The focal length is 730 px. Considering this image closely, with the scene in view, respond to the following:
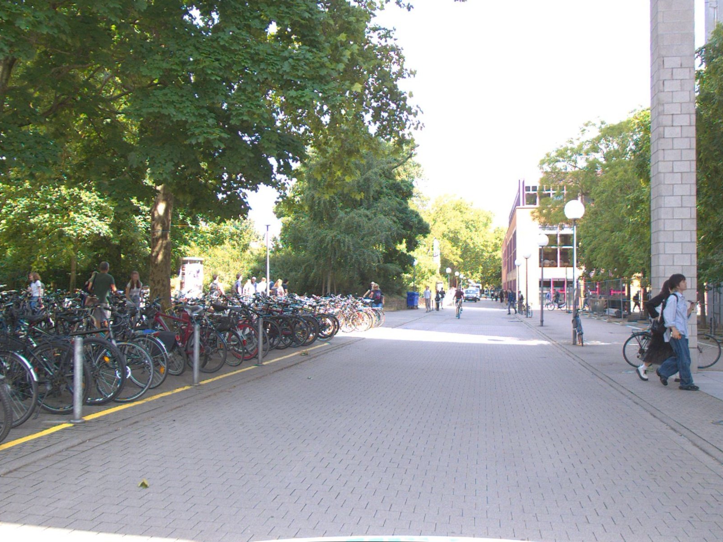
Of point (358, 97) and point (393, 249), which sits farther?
point (393, 249)

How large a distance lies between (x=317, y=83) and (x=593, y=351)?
36.5 ft

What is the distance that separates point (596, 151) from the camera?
59.2 meters

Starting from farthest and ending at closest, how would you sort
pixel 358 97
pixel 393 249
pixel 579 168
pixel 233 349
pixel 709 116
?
pixel 393 249
pixel 579 168
pixel 709 116
pixel 358 97
pixel 233 349

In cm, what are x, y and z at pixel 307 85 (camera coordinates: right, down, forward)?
(-68, -224, 924)

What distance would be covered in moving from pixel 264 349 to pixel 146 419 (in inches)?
326

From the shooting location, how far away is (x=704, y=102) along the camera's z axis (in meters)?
16.2

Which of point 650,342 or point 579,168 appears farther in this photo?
point 579,168

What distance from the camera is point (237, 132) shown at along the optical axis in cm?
1005

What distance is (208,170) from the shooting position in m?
11.9

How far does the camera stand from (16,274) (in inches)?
1342

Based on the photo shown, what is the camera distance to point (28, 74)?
9.17 meters

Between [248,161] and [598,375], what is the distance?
287 inches

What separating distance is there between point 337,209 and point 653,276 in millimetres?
32021

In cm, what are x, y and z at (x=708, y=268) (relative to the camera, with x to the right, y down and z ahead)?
(799, -7, 1676)

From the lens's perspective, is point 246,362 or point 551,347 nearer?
point 246,362

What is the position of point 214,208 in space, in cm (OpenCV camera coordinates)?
(-228, -92, 1128)

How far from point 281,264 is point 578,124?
23521mm

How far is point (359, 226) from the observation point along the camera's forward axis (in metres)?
42.5

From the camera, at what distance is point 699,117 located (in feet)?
53.4

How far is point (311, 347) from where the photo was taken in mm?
17476

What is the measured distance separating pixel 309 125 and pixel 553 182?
41.1 m

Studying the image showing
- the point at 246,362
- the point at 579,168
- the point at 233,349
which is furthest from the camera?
the point at 579,168
